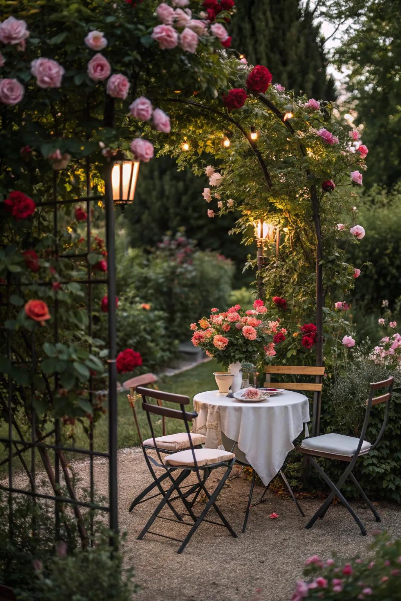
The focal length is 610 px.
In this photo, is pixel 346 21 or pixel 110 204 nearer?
pixel 110 204

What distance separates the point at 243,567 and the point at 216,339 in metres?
1.68

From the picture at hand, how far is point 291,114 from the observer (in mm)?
4617

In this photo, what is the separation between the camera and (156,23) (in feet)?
9.53

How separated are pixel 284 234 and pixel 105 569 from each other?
396cm

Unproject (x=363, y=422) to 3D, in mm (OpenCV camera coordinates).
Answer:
(1250, 937, 4695)

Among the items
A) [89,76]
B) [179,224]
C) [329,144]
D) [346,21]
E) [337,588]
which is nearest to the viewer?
[337,588]

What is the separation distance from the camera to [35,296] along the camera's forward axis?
312 cm

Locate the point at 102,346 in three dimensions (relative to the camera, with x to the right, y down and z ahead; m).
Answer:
(-0.55, 0.26, 3.44)

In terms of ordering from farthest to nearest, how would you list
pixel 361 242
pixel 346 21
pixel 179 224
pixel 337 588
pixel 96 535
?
pixel 179 224 → pixel 346 21 → pixel 361 242 → pixel 96 535 → pixel 337 588

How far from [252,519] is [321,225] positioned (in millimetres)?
2447

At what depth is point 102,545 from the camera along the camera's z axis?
2713 mm

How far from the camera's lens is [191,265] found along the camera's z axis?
1173cm

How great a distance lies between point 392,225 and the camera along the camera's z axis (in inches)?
384

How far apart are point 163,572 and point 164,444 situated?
93 cm

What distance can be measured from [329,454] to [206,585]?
1.31m

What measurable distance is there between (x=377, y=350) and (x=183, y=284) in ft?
22.0

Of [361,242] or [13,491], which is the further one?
[361,242]

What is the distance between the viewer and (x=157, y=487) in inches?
201

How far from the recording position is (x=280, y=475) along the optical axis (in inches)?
197

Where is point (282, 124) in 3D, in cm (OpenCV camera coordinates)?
(65, -139, 482)

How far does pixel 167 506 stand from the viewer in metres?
4.73

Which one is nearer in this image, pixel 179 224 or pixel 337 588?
pixel 337 588
